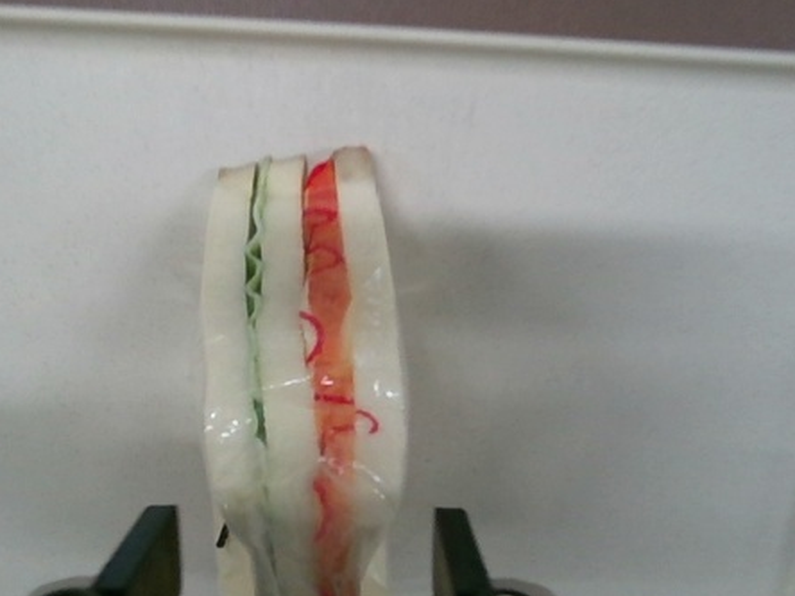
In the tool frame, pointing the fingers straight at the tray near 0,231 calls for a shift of 10 centimeters to the left and 7 centimeters up.
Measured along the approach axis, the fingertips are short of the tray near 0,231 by 6 centimeters.
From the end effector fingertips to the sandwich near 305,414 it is 3 centimeters.
